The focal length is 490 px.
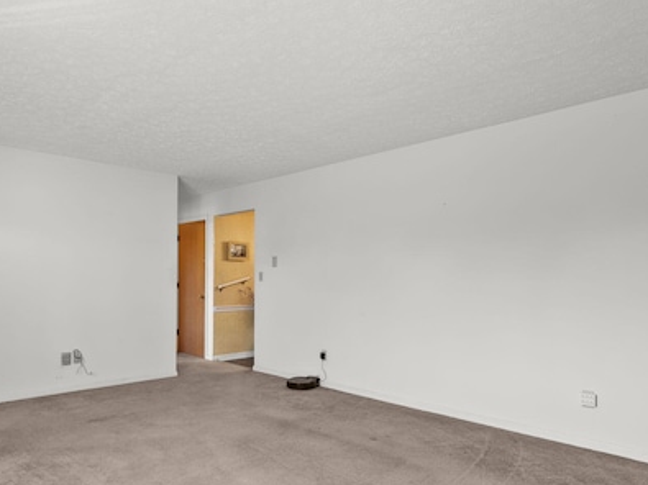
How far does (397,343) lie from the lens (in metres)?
4.81

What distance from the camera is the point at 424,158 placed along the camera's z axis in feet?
15.6

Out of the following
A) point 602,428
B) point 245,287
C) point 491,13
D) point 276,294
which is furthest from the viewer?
point 245,287

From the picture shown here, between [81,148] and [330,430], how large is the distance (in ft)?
11.5

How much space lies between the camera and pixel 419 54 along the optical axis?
2.98 meters

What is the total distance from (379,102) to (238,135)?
1.32m

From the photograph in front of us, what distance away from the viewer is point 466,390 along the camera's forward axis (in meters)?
4.32

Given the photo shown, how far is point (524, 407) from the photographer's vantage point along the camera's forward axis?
13.1 ft

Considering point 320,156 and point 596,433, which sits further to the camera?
point 320,156

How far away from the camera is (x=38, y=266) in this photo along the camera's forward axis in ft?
15.0

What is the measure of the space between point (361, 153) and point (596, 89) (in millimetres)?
2063

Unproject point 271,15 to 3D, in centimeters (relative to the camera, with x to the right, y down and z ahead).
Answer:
(-27, -110, 246)

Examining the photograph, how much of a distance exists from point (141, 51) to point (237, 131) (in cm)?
154

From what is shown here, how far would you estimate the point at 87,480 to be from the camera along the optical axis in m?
2.66

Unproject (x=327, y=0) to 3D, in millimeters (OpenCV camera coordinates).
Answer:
(-1, -1113, 2365)

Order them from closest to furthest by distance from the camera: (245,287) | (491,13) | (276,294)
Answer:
1. (491,13)
2. (276,294)
3. (245,287)

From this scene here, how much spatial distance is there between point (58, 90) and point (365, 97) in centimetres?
212

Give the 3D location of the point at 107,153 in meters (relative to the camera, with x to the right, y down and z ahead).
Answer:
(-2.21, -0.91, 4.78)

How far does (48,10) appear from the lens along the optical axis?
227 cm

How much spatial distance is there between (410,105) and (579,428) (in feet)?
8.80

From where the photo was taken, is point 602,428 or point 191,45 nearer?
point 191,45

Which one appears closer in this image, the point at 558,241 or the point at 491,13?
the point at 491,13

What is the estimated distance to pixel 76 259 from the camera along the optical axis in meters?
4.88
